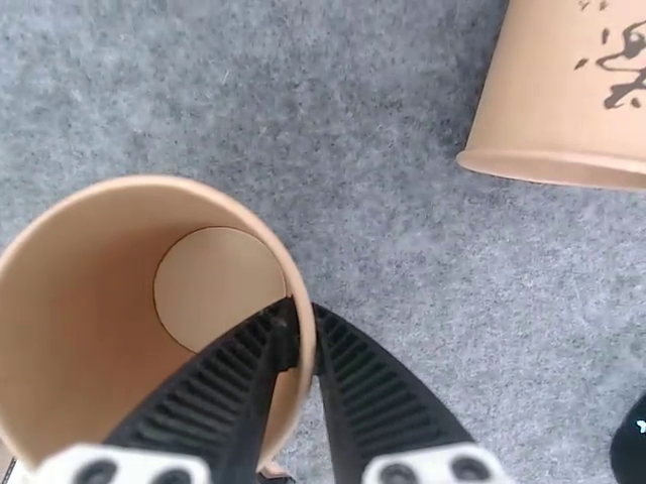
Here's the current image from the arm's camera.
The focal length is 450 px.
The 3D distance between the upright paper cup located at [92, 304] and the spot at pixel [605, 89] comes to 173 millimetres.
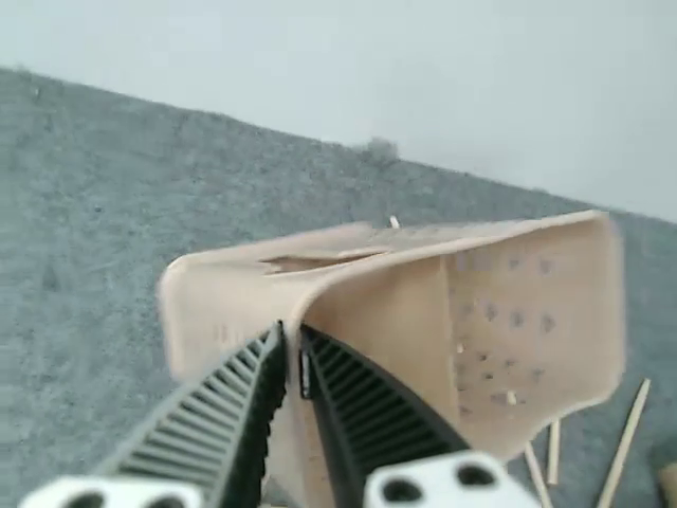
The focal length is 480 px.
The 3D distance between the spot at pixel [221, 228] and the white wall located at [422, 74] comes to 197 millimetres.
